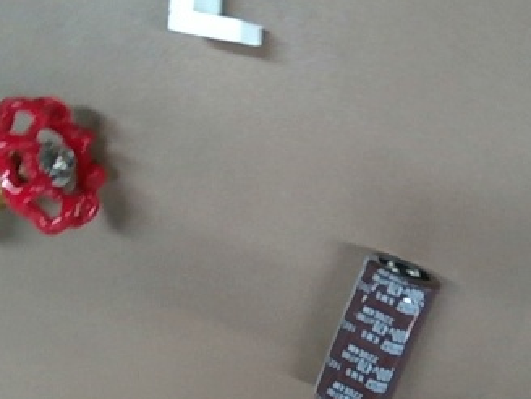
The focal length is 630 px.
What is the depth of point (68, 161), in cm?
23.1
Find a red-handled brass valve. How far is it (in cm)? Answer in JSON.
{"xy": [36, 169], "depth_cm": 21.6}
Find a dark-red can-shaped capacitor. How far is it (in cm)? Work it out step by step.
Pixel: (392, 299)
Opposite edges: (341, 327), (408, 355)
Size in the image = sqrt((408 - 341)**2 + (355 - 327)**2) = 73 px
Physical size ~ 2.7 cm
Depth = focal length * physical size / size in the image = 630 * 2.7 / 73 = 23.3 cm
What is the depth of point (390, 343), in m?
0.229
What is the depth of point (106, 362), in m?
0.279
